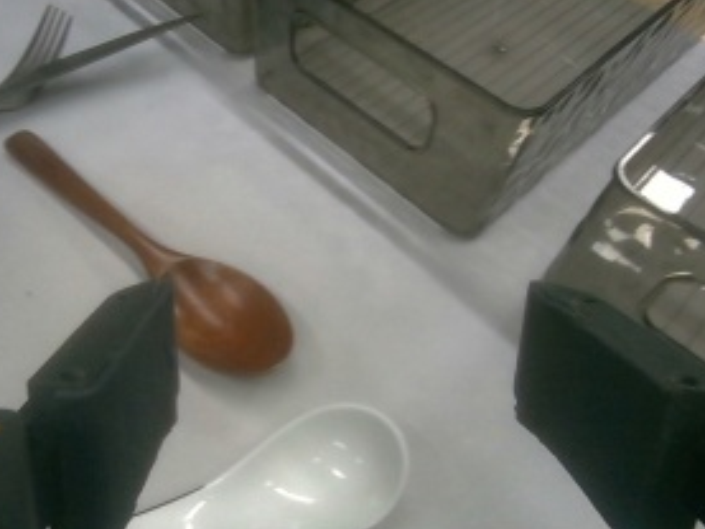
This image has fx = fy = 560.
### What's the range from the camera to the white spoon at [299, 479] in centimetres?
18.2

### Point [69, 113] is how far from the camera in centimetres?
27.8

### Point [670, 232] is how far from the camera in centimetres?
18.0

### Depth of point [535, 273] from the viewer in centimetres?
25.5

